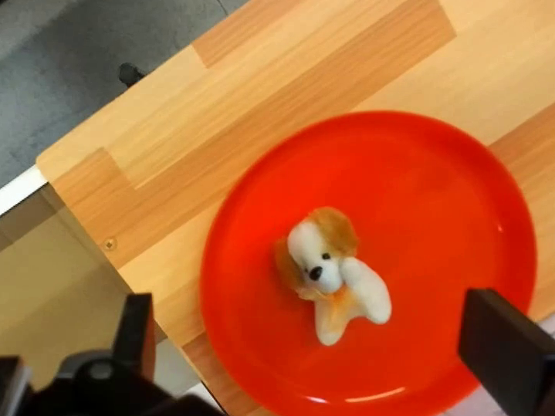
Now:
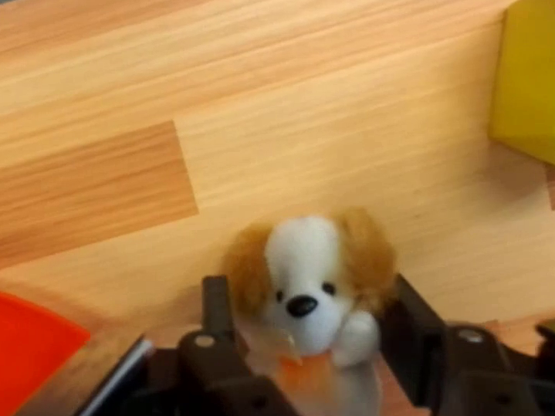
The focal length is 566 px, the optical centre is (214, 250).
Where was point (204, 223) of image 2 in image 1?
[461, 41]
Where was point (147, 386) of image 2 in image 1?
on the gripper
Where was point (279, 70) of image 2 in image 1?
out of view
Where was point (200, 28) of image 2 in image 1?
out of view
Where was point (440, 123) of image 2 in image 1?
out of view
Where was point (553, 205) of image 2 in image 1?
out of view
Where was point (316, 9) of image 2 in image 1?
out of view
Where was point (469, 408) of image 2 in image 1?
on the gripper
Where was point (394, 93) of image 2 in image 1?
out of view
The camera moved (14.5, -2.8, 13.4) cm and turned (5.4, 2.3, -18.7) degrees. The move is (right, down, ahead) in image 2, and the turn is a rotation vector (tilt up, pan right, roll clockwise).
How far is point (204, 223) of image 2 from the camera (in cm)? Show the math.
In image 1: (461, 41)
Lens distortion: small
Corrected for the turn = (461, 41) rotated by (-5.4, -2.3, 18.7) degrees = (473, 184)
Disparity in x = 473 − 204 = 269 px
Pixels from centre = 473 − 214 = 259 px
Depth = (focal length × move right − pixels from centre × move ahead) / disparity = (566 × 14.5 − 259 × 13.4) / 269 = (8207 − 3470.6) / 269 = 4736.4 / 269 = 17.6 cm
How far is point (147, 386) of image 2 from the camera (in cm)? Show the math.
In image 1: it moves with the camera, so can't triangulate
Depth by eye ≈ 11.7 cm
